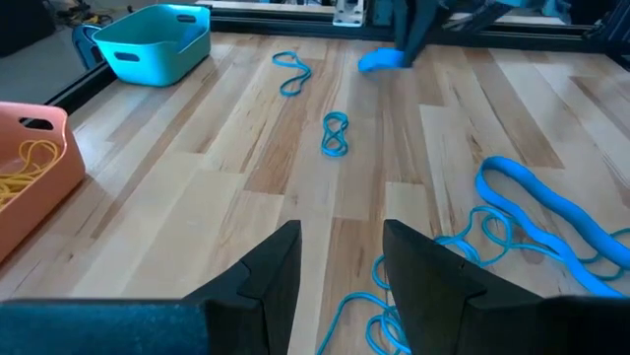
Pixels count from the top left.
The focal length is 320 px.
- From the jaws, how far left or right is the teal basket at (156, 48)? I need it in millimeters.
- The TCP must translate sideways to align with the teal basket at (156, 48), by 202 mm left.
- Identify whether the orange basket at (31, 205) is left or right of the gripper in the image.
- To bring the tool in line with the orange basket at (31, 205), nudge it left.
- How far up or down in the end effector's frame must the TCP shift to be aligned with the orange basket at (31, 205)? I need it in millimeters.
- The up/down move of the end effector in its own frame that lines it up with the orange basket at (31, 205) is 43 mm down.
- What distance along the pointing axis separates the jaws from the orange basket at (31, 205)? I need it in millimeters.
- The approach depth from the fingertips to the orange basket at (31, 205) is about 119 mm.
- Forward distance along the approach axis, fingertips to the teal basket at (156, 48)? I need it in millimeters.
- Along the gripper's pointing direction, the teal basket at (156, 48) lies ahead of the fingertips by 307 mm.
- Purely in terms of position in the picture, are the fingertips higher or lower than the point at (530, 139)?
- The fingertips are lower in the picture.
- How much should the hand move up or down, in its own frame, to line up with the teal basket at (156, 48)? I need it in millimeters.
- The TCP, moving up or down in the tool frame to center on the teal basket at (156, 48), needs to go 74 mm up.
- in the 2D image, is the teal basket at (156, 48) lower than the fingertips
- No.
